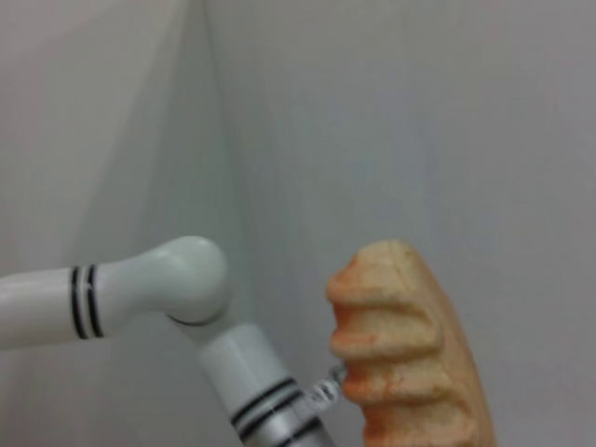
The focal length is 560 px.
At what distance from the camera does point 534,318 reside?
64.8 centimetres

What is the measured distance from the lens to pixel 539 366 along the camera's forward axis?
0.650 m

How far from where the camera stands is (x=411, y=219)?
82.6cm

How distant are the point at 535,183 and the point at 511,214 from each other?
5.2cm

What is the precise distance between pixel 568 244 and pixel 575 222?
0.026 m

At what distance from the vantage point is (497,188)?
0.668 m

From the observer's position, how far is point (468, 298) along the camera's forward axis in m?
0.744

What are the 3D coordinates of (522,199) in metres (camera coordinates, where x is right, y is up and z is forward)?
(0.244, 0.028, 0.635)

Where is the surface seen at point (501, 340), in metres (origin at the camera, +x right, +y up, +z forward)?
(0.243, -0.143, 0.700)

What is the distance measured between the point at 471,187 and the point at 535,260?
125 mm

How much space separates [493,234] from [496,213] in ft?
0.089

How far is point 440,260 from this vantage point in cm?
78.4

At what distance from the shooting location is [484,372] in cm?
74.0

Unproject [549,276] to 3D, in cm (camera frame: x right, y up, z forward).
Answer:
(26.6, -5.6, 61.6)

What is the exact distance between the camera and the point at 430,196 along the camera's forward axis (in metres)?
0.781

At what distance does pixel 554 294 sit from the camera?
615mm

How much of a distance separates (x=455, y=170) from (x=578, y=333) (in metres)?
0.246

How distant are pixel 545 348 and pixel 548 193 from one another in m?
0.176
